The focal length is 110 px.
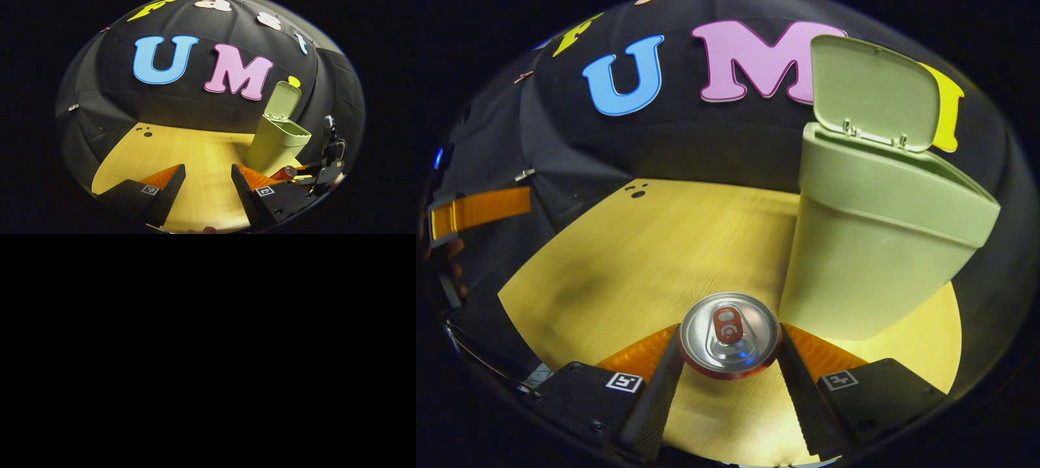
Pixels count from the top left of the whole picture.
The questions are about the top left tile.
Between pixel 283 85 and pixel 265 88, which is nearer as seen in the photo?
pixel 283 85

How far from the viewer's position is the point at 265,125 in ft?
1.147

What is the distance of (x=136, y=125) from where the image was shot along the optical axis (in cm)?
61.4

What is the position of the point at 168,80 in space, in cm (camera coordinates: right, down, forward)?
(-19.6, -21.0, 44.7)

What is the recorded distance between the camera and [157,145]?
48.8 centimetres

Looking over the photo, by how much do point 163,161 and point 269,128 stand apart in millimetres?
460

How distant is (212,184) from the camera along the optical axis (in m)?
0.330

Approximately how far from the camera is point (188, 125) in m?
0.648

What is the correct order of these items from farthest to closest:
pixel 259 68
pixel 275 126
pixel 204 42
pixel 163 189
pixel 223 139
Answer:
pixel 223 139 > pixel 259 68 > pixel 204 42 > pixel 275 126 > pixel 163 189

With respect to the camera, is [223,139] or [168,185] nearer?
[168,185]

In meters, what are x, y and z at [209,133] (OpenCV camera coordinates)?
(0.010, 0.109, 0.699)

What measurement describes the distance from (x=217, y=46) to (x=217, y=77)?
19.3 centimetres

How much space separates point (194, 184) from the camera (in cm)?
32.0

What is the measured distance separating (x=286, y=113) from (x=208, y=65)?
48.3cm

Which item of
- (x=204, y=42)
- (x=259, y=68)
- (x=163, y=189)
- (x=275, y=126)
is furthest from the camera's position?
(x=259, y=68)

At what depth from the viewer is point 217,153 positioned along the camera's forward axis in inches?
20.62

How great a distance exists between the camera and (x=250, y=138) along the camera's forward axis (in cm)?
72.4

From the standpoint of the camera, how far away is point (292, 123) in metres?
0.409

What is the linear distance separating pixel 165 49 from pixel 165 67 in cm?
10.8

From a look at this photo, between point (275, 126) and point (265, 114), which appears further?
point (265, 114)

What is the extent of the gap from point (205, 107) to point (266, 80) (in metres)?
0.411

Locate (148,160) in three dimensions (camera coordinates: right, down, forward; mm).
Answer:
(-268, 207, 377)

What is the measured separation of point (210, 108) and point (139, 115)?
0.460 m
